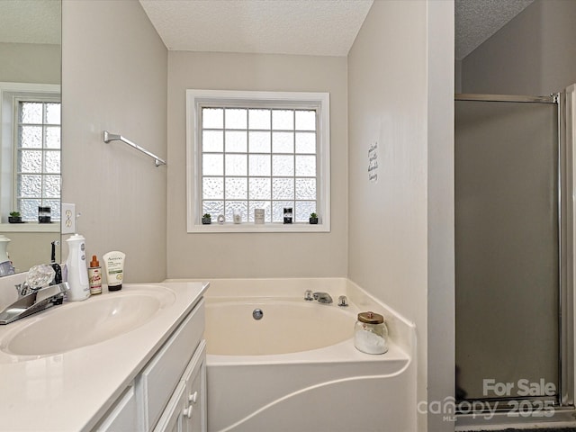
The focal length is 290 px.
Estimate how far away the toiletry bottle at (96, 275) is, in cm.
107.7
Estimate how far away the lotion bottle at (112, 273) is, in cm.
115.2
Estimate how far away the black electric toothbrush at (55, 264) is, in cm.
94.3
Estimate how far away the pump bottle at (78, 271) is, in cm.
100.0
